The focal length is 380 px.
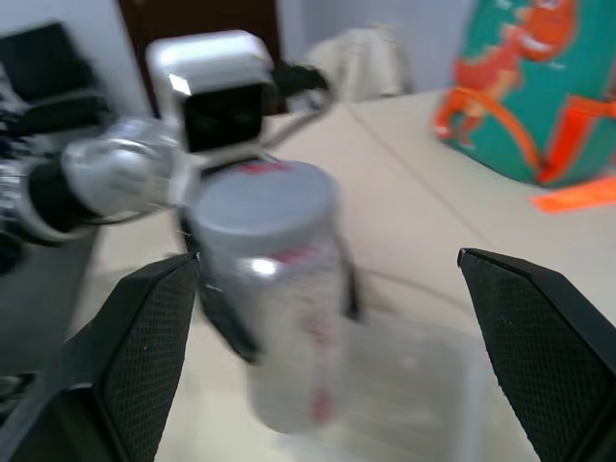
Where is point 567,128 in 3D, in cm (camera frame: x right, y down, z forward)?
(29.0, -11.3, 41.4)

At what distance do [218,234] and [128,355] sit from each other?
6.4cm

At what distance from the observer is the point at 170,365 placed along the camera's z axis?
8.0 centimetres

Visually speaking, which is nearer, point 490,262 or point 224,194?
point 490,262

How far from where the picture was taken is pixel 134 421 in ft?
0.206

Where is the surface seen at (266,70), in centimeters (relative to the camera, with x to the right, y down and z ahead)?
(-1.7, -7.1, 16.7)

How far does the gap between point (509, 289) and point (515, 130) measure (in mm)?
457

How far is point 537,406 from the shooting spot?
7.0cm

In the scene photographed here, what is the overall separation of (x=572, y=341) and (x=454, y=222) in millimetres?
388

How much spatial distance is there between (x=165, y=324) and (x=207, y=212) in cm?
6.0

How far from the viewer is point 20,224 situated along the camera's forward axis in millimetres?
262

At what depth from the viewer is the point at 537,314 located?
2.78 inches

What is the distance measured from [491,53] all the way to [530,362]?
541 mm

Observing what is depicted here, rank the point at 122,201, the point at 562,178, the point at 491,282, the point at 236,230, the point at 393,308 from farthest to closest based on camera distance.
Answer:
the point at 562,178
the point at 393,308
the point at 122,201
the point at 236,230
the point at 491,282

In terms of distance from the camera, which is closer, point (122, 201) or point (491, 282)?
point (491, 282)

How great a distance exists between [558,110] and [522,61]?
0.082 m

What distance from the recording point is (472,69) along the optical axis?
0.528 meters

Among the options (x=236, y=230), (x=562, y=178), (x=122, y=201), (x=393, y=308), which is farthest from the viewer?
(x=562, y=178)

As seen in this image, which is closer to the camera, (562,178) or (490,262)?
(490,262)

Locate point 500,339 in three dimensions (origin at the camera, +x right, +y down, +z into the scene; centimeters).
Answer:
(4.3, 2.4, 8.2)

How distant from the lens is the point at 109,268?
0.396m

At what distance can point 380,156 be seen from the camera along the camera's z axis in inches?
22.35

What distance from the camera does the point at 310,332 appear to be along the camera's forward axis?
0.461 feet
